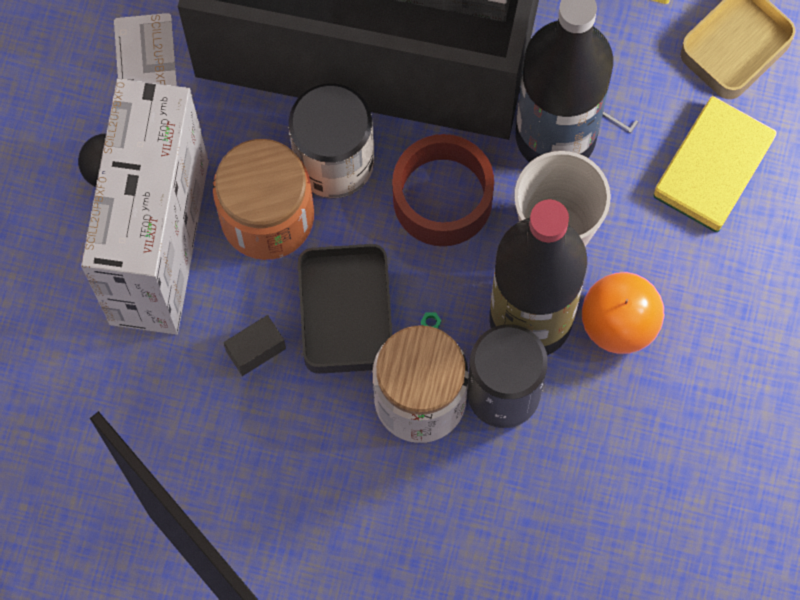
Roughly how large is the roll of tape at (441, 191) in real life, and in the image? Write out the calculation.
Real size: about 10.1 cm
Edge pixels: (436, 245), (448, 135)
Size in the image = sqrt((448 - 436)^2 + (245 - 135)^2) = 111 px
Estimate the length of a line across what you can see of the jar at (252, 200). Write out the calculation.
Real size: about 8.4 cm
Edge pixels: (216, 207), (310, 191)
Size in the image = sqrt((310 - 216)^2 + (207 - 191)^2) = 95 px
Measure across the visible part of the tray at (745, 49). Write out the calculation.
Real size: about 7.9 cm
Edge pixels: (709, 13), (766, 70)
Size in the image = sqrt((766 - 709)^2 + (70 - 13)^2) = 81 px
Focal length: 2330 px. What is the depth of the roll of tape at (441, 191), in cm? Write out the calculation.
Depth = focal length * real size / size in the image = 2330 * 10.1 / 111 = 212.0 cm
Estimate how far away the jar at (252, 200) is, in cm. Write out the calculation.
Depth = focal length * real size / size in the image = 2330 * 8.4 / 95 = 206.0 cm
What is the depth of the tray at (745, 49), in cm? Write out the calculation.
Depth = focal length * real size / size in the image = 2330 * 7.9 / 81 = 227.2 cm
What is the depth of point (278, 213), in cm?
203.7
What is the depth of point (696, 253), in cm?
213.4
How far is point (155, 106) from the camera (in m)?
1.972
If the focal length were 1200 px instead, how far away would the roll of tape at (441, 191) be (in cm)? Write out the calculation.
Depth = focal length * real size / size in the image = 1200 * 10.1 / 111 = 109.2 cm
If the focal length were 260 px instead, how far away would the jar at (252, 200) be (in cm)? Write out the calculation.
Depth = focal length * real size / size in the image = 260 * 8.4 / 95 = 23.0 cm
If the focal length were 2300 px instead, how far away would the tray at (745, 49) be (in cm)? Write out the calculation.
Depth = focal length * real size / size in the image = 2300 * 7.9 / 81 = 224.3 cm
